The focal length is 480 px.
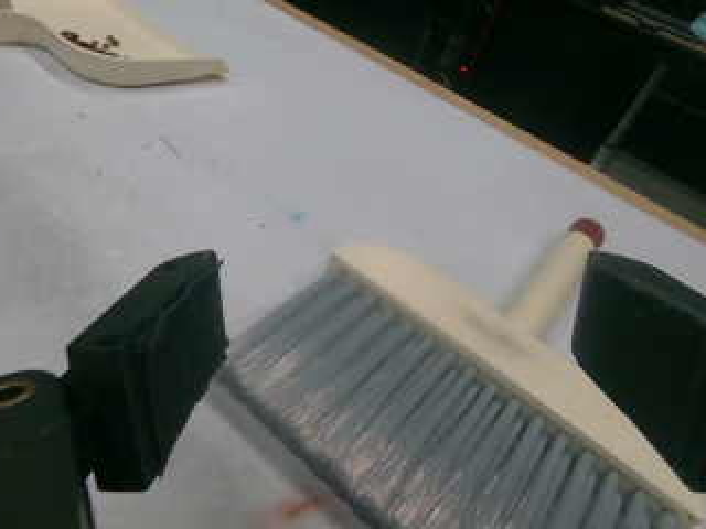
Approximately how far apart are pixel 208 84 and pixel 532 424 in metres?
0.310

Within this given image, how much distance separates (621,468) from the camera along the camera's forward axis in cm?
16.0

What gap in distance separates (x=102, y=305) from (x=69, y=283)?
0.017m

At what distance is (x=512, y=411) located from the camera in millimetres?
171

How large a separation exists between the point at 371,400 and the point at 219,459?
52mm

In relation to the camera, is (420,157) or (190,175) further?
(420,157)

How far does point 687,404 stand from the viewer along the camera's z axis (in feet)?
0.238

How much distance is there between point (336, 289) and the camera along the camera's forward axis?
0.648 ft

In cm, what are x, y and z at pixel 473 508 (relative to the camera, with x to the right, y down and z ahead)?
(3.7, 7.4, 14.4)

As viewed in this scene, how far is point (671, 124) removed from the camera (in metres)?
1.373

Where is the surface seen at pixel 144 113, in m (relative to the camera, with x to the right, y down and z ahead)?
(-0.128, -0.093, 0.294)

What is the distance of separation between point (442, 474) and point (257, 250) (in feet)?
0.425

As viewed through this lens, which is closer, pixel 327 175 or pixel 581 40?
pixel 327 175

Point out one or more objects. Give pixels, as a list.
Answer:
- dustpan [95, 45]

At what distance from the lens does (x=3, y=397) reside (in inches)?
2.55

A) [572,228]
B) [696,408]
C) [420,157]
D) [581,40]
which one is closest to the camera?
[696,408]

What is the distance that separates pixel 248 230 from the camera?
0.777 feet

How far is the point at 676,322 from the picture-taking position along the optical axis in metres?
0.075
